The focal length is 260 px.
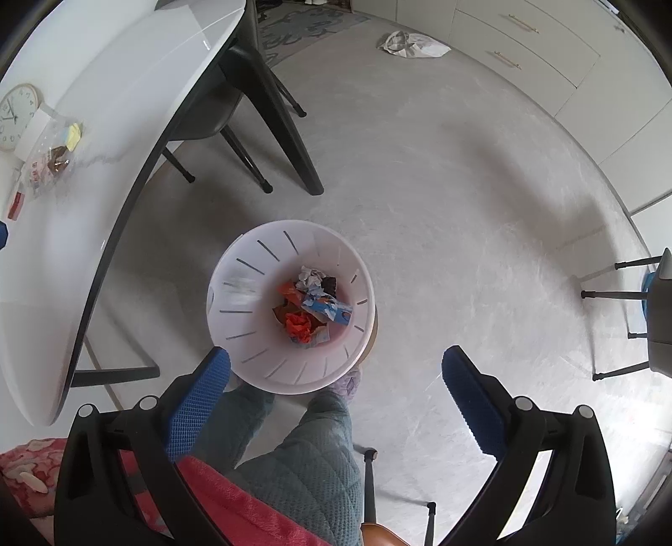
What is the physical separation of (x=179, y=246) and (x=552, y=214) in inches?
64.42

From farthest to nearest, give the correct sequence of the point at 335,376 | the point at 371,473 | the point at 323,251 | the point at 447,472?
the point at 447,472 > the point at 371,473 > the point at 323,251 > the point at 335,376

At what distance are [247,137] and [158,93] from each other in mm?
966

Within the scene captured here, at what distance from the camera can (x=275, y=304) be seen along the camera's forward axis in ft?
1.79

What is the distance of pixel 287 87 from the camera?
1034 mm

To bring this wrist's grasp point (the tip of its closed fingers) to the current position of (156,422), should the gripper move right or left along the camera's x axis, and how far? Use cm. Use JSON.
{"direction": "left", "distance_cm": 5.6}

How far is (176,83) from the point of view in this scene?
0.555 ft

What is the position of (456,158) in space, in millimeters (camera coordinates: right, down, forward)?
(492, -486, 897)

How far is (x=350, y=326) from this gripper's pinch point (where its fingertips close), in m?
0.36

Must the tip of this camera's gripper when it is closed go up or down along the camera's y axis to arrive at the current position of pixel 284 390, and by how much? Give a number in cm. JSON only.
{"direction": "down", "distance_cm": 12.0}

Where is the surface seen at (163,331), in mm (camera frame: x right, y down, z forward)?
(-738, 229, 913)

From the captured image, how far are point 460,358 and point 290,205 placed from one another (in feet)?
3.02

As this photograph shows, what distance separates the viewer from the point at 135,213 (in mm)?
1016

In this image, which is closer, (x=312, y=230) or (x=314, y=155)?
(x=312, y=230)

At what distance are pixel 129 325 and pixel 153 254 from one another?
0.37 metres

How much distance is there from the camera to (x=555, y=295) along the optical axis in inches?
30.67

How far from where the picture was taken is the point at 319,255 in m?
0.47

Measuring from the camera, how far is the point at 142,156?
0.511ft

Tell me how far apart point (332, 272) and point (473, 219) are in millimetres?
654

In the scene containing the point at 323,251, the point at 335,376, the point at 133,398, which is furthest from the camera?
the point at 133,398

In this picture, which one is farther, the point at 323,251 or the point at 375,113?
the point at 375,113

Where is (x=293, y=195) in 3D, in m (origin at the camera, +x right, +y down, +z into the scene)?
(-0.160, -0.311, 0.935)

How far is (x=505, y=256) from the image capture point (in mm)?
825

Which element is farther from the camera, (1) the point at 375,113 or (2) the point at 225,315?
(1) the point at 375,113

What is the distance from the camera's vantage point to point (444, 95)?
0.95 meters

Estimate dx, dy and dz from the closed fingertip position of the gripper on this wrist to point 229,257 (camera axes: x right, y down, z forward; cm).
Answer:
(-16.2, -6.7, 24.1)

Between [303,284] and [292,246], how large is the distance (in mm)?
118
